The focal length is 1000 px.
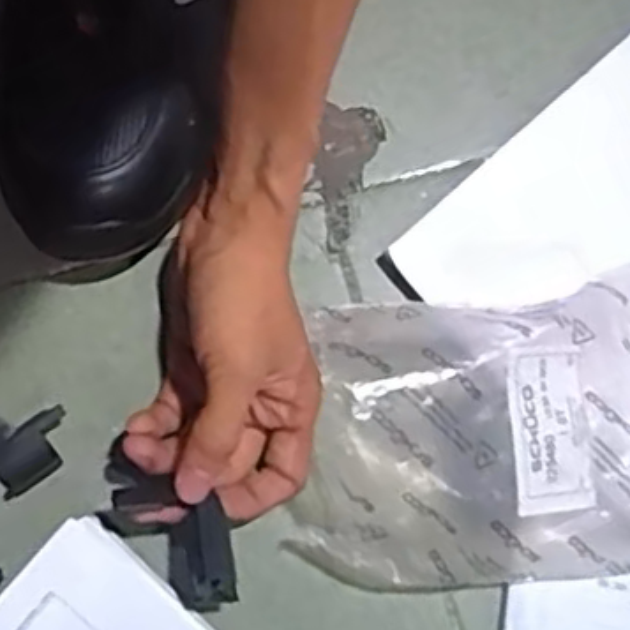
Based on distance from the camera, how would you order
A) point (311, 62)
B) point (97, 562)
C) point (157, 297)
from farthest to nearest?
1. point (157, 297)
2. point (97, 562)
3. point (311, 62)

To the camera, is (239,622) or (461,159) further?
(461,159)

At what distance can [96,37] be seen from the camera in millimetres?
424

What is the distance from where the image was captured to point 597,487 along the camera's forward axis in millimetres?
420

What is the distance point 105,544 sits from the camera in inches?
17.28

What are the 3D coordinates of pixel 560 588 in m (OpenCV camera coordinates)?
(0.110, 0.122, 0.457)

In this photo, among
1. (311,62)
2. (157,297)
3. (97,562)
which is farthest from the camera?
(157,297)

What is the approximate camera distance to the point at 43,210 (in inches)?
17.70

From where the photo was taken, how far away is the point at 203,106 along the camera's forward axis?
460 mm

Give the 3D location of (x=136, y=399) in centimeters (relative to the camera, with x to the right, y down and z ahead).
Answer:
(-8.4, 3.9, 47.2)

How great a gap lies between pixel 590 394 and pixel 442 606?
0.12 meters

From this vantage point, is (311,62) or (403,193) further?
(403,193)

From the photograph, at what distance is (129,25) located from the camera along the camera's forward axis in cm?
42.9

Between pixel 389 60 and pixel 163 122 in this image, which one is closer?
pixel 163 122

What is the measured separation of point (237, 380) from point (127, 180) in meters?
0.10

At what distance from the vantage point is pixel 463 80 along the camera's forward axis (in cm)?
51.5

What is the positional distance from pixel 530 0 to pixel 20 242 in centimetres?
29.7

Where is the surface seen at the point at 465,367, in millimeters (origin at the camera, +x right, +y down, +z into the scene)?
(61, 21, 409)

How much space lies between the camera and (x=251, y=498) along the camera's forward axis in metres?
0.44

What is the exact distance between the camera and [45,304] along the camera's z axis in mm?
482

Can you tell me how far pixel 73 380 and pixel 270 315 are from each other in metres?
0.11

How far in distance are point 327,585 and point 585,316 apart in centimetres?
16.7

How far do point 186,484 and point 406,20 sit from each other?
268 millimetres
